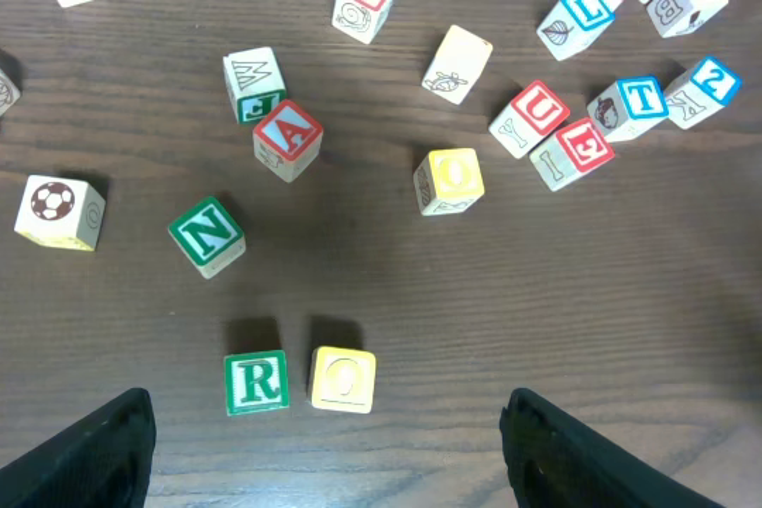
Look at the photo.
Question: Side of the soccer-ball block @ x=62, y=205 with respect to the end effector: left or right? Return JSON.
Answer: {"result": "left"}

Question: How far does the white-faced cube @ x=703, y=91 sit to either side of the jaws? I need it in mm. Return JSON. Use signs: + is right.
Answer: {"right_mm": 250}

Question: As viewed from the wrist camera, by how much is the white-faced cube @ x=703, y=91 above or below the gripper's line? I need it in mm. Return JSON. Use signs: + is down.
Answer: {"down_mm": -37}

Question: By how much should the gripper move forward to bring its tips level with the soccer-ball block @ x=62, y=205? I need it in mm. Return JSON.
Answer: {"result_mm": 148}

Question: Forward gap along the gripper's axis between gripper tips and the white-faced cube @ x=703, y=91? I need it in mm. Return JSON.
Answer: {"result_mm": 247}

